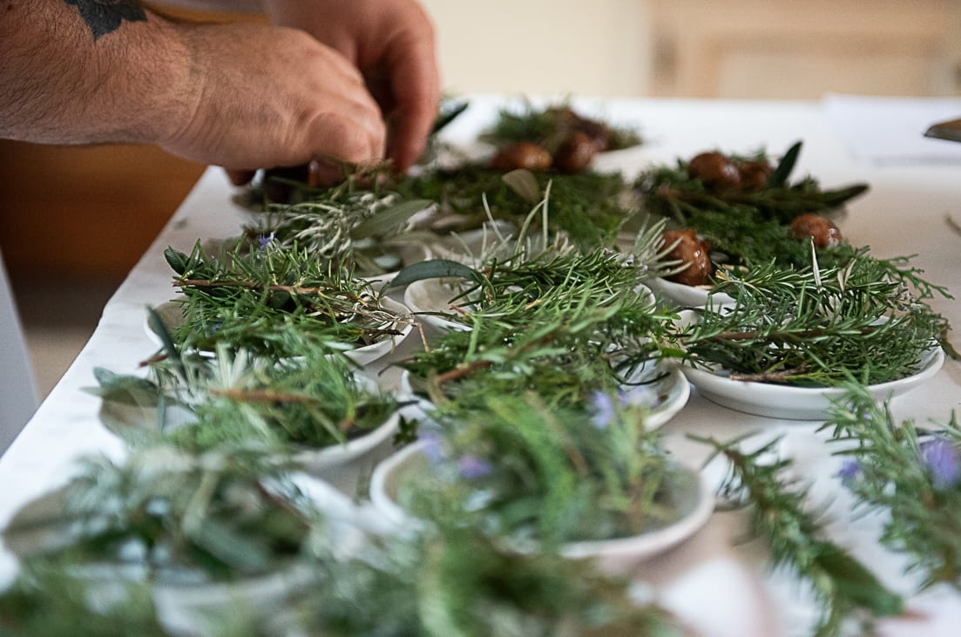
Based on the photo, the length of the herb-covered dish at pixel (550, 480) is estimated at 13 cm.
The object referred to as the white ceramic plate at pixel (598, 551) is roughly 13 cm long.
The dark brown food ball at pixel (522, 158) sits 110 cm from the camera.
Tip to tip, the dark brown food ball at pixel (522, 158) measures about 4 cm.
